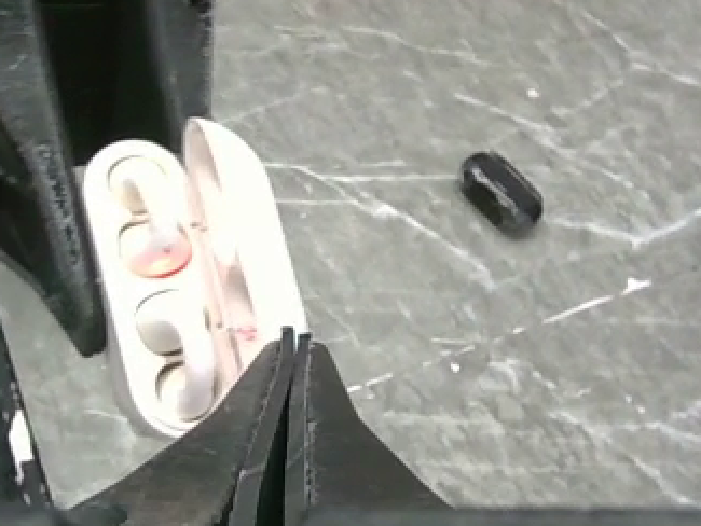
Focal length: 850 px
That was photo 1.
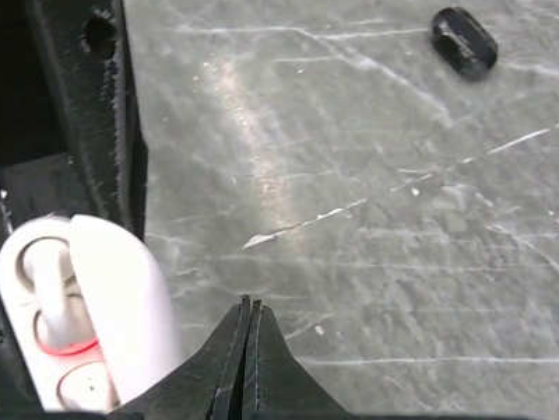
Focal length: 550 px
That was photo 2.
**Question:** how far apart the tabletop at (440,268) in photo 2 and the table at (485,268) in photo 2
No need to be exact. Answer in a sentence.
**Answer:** Measured in 3D, the distance from the tabletop at (440,268) in photo 2 to the table at (485,268) in photo 2 is 4 cm.

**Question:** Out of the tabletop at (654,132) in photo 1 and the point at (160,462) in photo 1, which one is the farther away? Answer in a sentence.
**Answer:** Between the tabletop at (654,132) in photo 1 and the point at (160,462) in photo 1, the greater distance from the camera belongs to the tabletop at (654,132) in photo 1.

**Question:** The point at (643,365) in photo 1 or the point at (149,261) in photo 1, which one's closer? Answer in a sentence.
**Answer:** Depth-wise, of the point at (149,261) in photo 1 and the point at (643,365) in photo 1, the nearer is the point at (149,261) in photo 1.

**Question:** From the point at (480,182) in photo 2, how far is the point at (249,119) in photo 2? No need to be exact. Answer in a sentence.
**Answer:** The segment joining the point at (480,182) in photo 2 and the point at (249,119) in photo 2 has a length of 20 cm.

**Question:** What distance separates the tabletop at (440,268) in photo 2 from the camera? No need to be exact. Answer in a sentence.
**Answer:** The image puts the tabletop at (440,268) in photo 2 at a depth of 46 cm.

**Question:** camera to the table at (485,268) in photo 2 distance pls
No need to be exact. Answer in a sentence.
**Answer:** The distance between the lens and the table at (485,268) in photo 2 is 46 cm.

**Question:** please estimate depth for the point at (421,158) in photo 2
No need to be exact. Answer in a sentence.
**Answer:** Looking through the camera, the point at (421,158) in photo 2 is about 48 cm away.

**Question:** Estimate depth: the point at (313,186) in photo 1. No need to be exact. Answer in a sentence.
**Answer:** The point at (313,186) in photo 1 has a depth from the camera of 59 cm.

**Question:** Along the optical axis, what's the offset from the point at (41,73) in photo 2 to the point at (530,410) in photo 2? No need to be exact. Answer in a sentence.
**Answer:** From the viewpoint, the point at (530,410) in photo 2 is farther than the point at (41,73) in photo 2 by approximately 28 cm.

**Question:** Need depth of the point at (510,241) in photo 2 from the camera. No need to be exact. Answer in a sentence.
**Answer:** From the look of it, the point at (510,241) in photo 2 is 47 cm from the camera.

